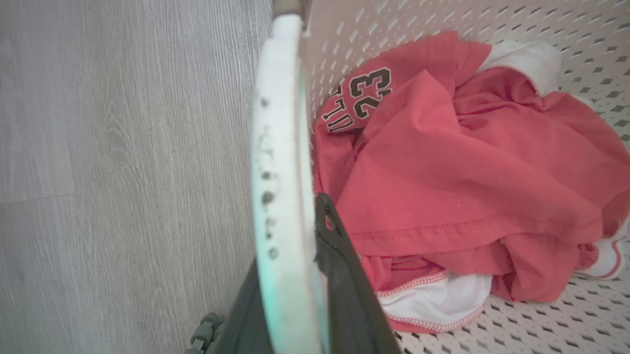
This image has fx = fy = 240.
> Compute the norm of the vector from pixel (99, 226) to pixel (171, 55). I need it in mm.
280 millimetres
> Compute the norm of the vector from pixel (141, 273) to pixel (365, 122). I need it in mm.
394 millimetres
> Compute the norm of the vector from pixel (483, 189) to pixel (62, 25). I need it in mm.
578 millimetres
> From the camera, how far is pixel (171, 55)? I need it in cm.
36.3 centimetres
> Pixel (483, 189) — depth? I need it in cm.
12.8 centimetres
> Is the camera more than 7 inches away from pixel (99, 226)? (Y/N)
Y
